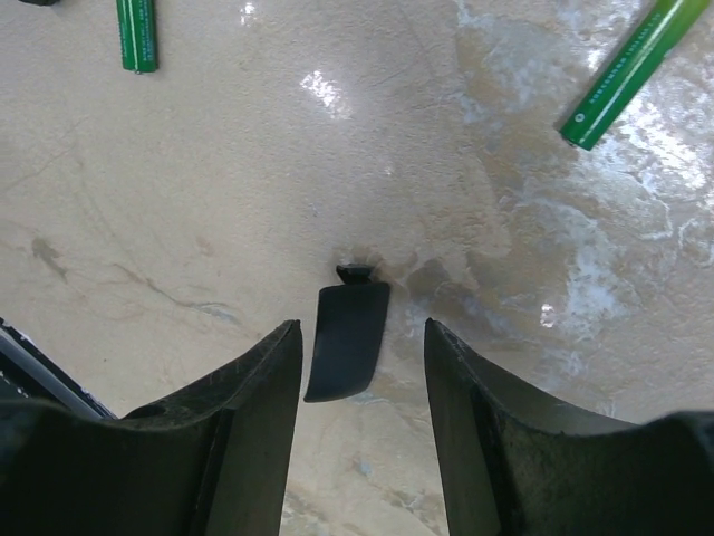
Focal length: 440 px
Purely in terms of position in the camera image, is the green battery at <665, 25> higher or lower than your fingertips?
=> Higher.
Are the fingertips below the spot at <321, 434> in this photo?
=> No.
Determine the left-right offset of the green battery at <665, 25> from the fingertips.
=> 7.1cm right.
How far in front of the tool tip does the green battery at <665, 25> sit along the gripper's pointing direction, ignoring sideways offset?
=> Roughly 2.7cm.
